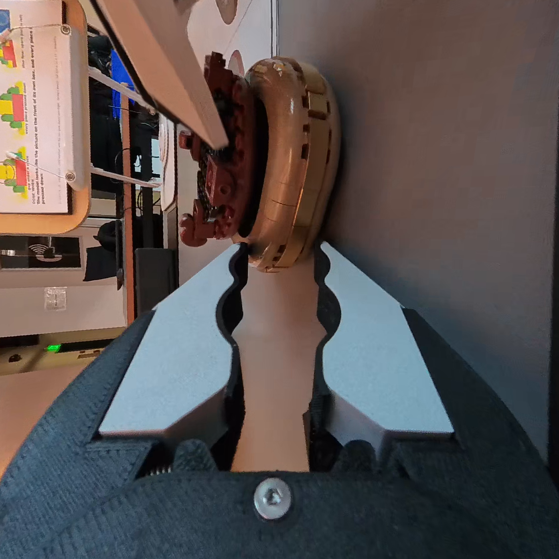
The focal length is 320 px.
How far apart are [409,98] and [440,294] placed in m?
0.07

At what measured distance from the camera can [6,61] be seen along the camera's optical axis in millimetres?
433

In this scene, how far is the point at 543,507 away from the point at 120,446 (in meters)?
0.07

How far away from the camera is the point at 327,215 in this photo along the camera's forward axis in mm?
150

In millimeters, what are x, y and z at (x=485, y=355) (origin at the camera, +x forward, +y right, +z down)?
(87, 56, 21)

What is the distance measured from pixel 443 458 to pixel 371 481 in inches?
0.65

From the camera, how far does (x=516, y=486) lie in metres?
0.06

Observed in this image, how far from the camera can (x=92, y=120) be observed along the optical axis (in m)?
1.59

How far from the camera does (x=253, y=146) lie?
130 mm

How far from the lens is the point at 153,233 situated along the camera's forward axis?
169.2 cm

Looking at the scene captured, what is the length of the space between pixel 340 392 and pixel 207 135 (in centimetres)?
8.6

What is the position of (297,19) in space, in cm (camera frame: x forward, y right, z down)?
(16.6, 1.0, -13.6)

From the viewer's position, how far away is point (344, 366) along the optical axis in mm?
77

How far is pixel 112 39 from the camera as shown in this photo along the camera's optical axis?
11.5 centimetres

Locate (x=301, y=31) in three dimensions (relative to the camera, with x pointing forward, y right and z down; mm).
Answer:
(163, 12, -128)

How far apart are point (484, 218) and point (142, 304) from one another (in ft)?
1.68

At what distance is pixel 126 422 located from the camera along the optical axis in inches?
2.60

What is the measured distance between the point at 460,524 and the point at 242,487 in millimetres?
33
